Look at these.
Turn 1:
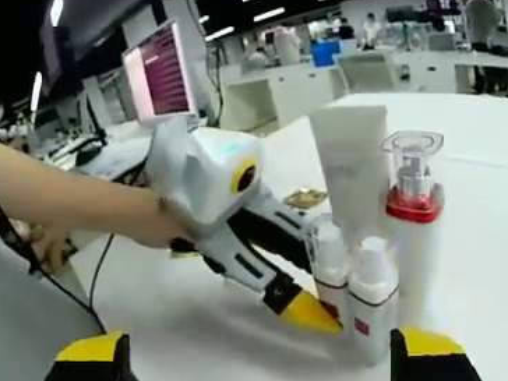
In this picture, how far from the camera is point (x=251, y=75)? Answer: 371.3 cm
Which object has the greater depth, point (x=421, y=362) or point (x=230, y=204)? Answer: Point (x=230, y=204)
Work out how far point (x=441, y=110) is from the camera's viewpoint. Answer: 73.2 cm
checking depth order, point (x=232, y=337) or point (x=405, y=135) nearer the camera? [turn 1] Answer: Point (x=405, y=135)
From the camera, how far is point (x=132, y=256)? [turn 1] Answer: 47.2 cm
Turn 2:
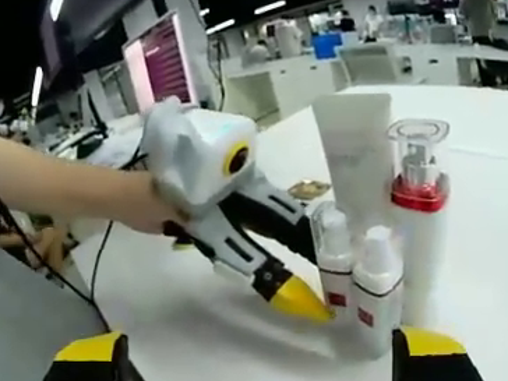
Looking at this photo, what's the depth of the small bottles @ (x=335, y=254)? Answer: 18.9 cm
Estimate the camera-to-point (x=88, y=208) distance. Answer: 26.1 cm
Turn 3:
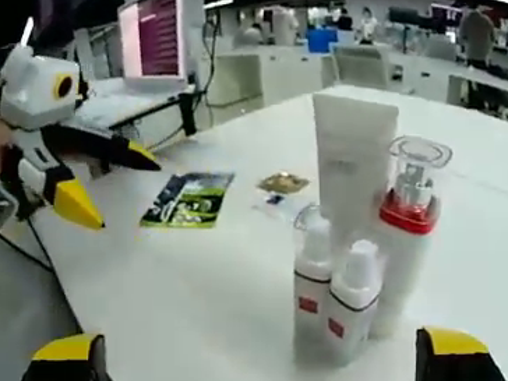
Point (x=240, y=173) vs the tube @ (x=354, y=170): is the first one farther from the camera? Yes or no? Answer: Yes
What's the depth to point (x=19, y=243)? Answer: 39.7 cm
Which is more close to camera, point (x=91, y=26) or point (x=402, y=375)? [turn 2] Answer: Point (x=402, y=375)
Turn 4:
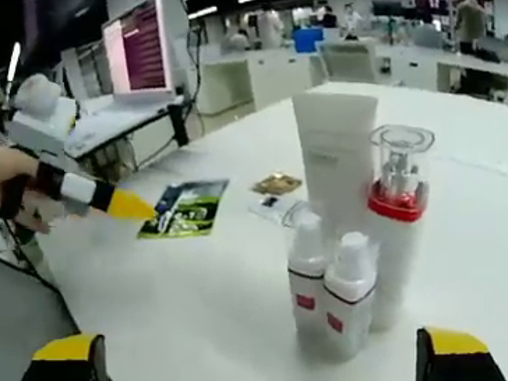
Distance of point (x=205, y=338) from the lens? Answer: 25.0 cm
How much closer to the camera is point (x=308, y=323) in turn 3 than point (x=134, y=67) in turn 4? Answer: 43.4 cm
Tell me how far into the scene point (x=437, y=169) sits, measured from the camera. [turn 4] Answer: 44.0 cm
